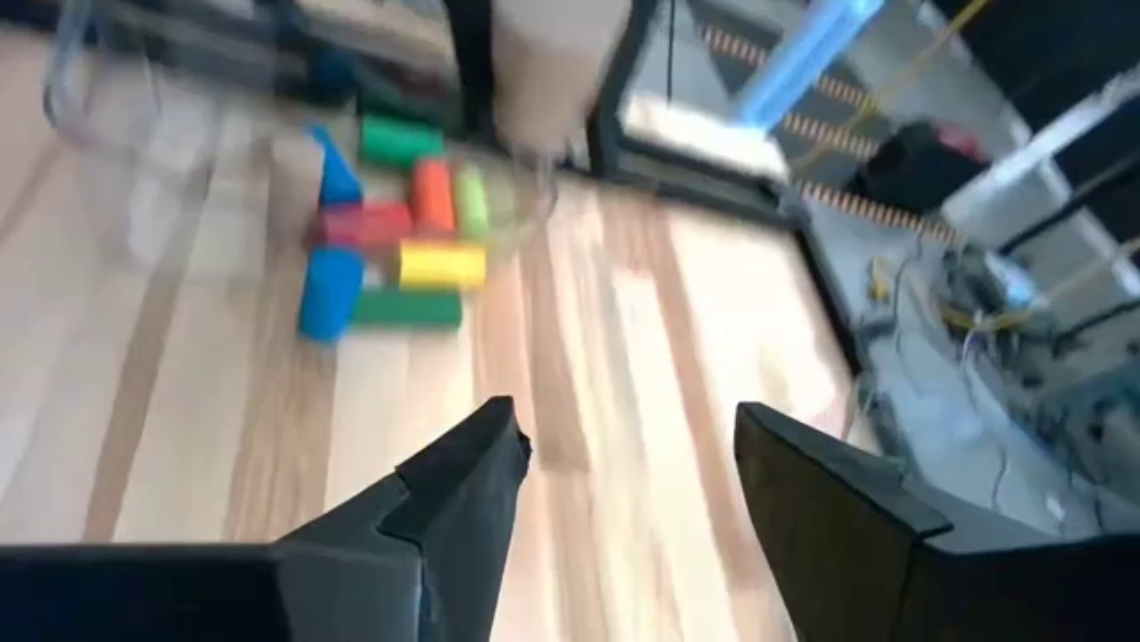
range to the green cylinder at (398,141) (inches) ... 17.4
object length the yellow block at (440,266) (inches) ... 2.3
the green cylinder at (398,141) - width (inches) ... 1.4
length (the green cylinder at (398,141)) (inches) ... 2.3
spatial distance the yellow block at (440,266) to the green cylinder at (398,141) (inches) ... 4.6
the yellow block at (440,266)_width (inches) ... 1.2
